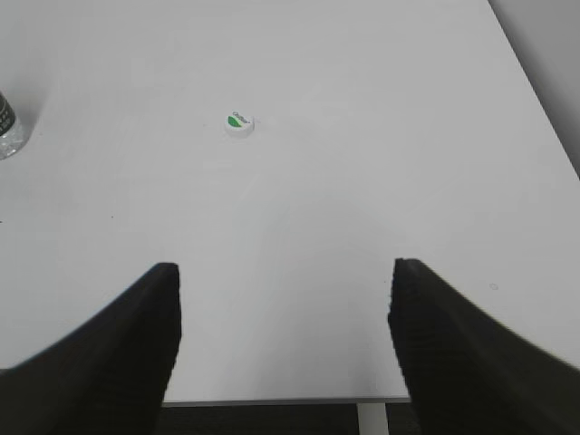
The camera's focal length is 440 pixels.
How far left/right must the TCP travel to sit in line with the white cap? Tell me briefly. For the white cap: 1.8 inches left.
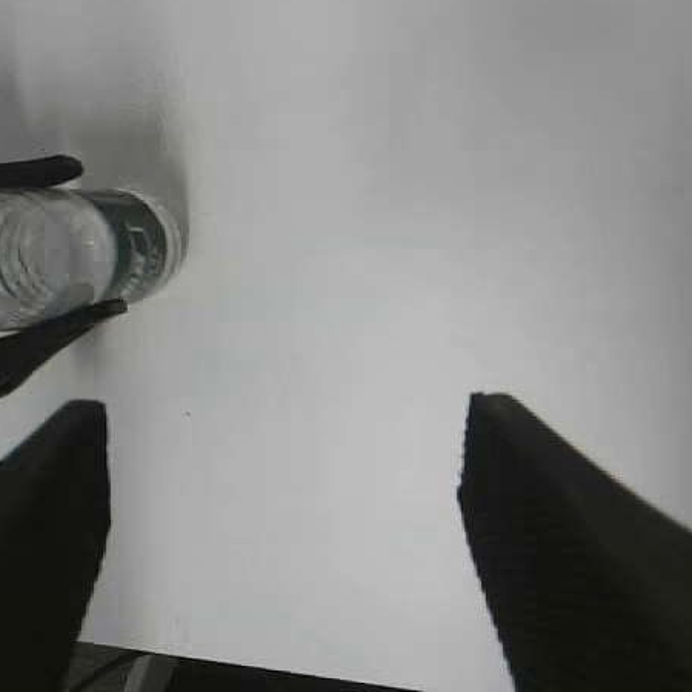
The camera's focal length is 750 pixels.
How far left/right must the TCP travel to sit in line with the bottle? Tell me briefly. For the bottle: 3.8 inches left.
